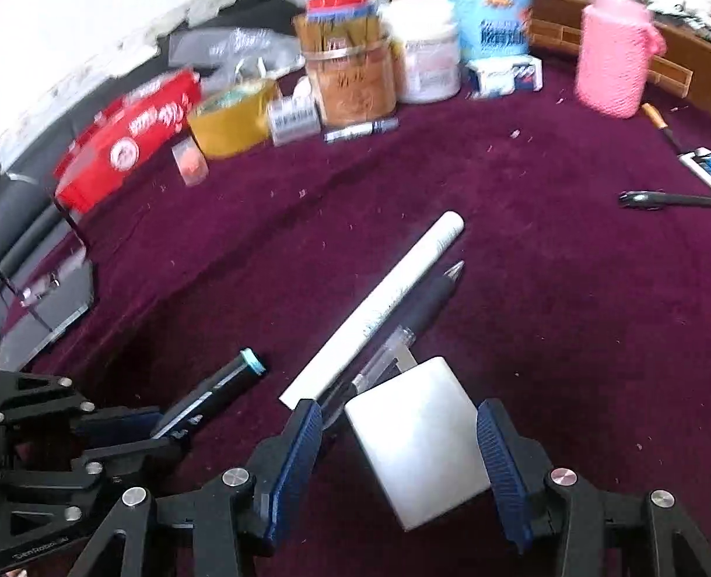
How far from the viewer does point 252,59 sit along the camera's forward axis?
921mm

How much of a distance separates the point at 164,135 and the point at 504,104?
29.49 inches

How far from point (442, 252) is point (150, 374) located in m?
0.192

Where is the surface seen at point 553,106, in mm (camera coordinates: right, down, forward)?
(205, -202, 307)

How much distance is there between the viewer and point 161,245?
0.902 ft

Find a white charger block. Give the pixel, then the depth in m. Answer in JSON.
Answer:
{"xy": [422, 437], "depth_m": 0.119}

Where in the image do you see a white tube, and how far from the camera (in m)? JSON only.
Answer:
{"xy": [375, 309], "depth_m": 0.177}

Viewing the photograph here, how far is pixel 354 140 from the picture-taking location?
1.010 ft

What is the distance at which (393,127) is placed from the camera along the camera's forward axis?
309 mm

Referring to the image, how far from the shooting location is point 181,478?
0.151 m

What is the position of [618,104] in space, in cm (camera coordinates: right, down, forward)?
(27.4, -21.0, 27.3)

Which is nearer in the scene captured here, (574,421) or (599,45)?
(574,421)

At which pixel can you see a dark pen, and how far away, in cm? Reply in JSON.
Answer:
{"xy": [416, 315], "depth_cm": 17.5}

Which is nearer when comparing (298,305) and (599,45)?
(298,305)

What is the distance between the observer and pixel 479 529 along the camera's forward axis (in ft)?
0.375

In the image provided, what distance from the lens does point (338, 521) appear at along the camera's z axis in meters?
0.128

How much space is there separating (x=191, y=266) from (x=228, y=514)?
0.711 ft

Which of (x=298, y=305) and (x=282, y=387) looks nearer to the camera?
(x=282, y=387)

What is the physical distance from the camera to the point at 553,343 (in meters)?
0.157

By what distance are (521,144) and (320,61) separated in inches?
7.51
